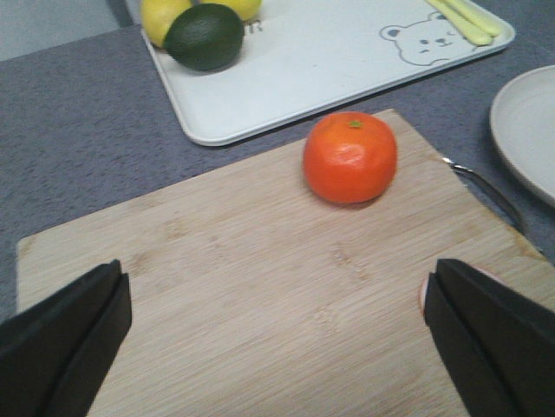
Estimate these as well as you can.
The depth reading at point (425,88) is 43.6cm.
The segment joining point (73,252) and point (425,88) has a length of 35.6cm.
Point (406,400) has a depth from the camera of 23.2cm.
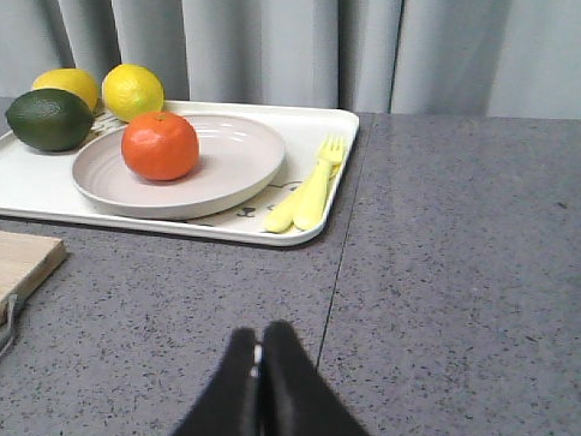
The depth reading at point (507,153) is 59.0cm.
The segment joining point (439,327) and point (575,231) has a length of 16.4cm.
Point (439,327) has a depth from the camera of 38.0cm.
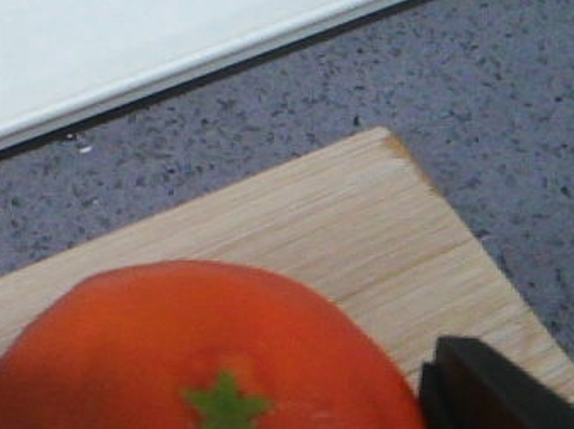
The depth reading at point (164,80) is 19.9cm.
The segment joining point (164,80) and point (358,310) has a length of 7.4cm.
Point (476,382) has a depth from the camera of 10.1cm.
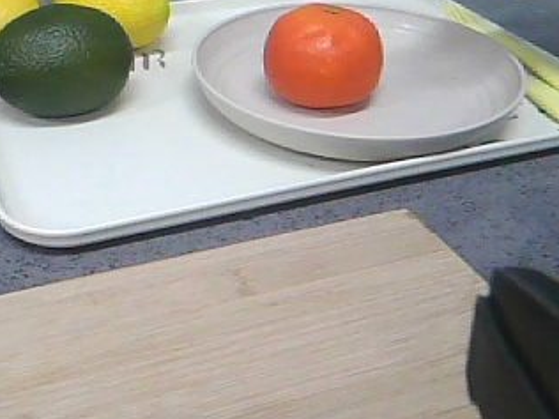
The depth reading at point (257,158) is 47.4cm.
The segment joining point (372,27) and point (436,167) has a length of 9.5cm.
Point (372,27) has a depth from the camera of 50.4cm.
